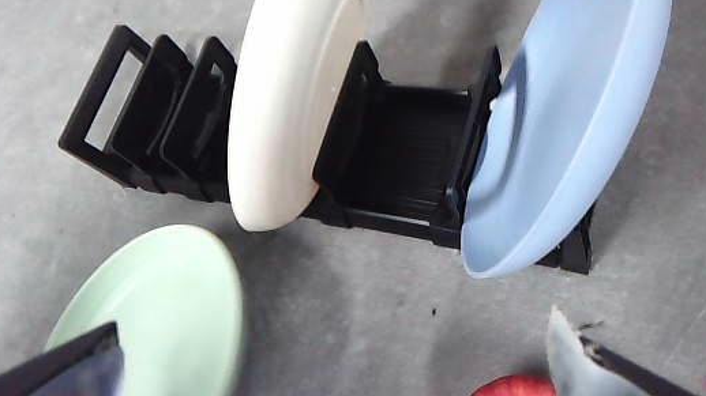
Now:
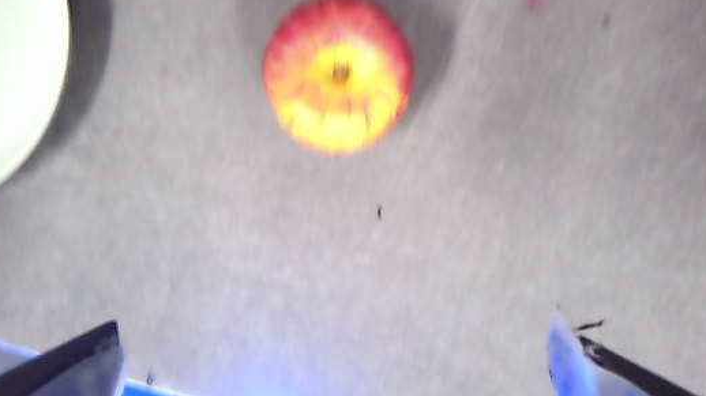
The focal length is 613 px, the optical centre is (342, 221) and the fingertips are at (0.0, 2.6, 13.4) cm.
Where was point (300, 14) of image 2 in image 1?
[490, 392]
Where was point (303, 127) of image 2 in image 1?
out of view
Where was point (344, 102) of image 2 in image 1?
out of view
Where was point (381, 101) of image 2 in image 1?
out of view
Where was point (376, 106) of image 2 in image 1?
out of view
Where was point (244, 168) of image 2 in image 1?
out of view
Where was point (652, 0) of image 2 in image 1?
out of view
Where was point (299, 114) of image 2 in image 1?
out of view
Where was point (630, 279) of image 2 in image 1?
out of view
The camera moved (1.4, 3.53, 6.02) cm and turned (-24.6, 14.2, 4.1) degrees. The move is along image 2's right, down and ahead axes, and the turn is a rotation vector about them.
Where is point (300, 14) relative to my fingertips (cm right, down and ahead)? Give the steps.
In image 1: (490, 392)
Lens distortion: small
Without the rotation = (490, 392) rotated by (24.6, -14.2, -4.1) degrees = (334, 117)
Shift in y = 117 − 14 = 103 px
Pixels from centre = 117 − 221 = -104 px
Depth = (focal length × move down − pixels from centre × move ahead) ÷ shift = (613 × 3.53 − (-104) × 6.02) ÷ 103 = (2163.89 − (-626.08)) ÷ 103 = 2789.97 ÷ 103 = 27.1 cm
Right of the camera = (x − centre x) × depth ÷ focal length = (300 − 342) × 27.1 ÷ 613 = -1.9 cm
Down from the camera = (y − centre y) × depth ÷ focal length = (14 − 221) × 27.1 ÷ 613 = -9.2 cm
From the fingertips = (right, down, depth) − fingertips = (-1.9, -9.2, 27.1) − (0.0, 2.6, 13.4) = (-1.9, -11.8, 13.7) cm
Would the fingertips close on that exact spot? no
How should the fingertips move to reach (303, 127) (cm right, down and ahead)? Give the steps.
In image 1: out of view, so can't triangulate
Depth ≈ 27.4 cm
Right of the camera = (x − centre x) × depth ÷ focal length = (303 − 342) × 27.4 ÷ 613 = -1.7 cm
Down from the camera = (y − centre y) × depth ÷ focal length = (127 − 221) × 27.4 ÷ 613 = -4.2 cm
From the fingertips = (right, down, depth) − fingertips = (-1.7, -4.2, 27.4) − (0.0, 2.6, 13.4) = (-1.7, -6.8, 14.0) cm
Would the fingertips close on that exact spot? no
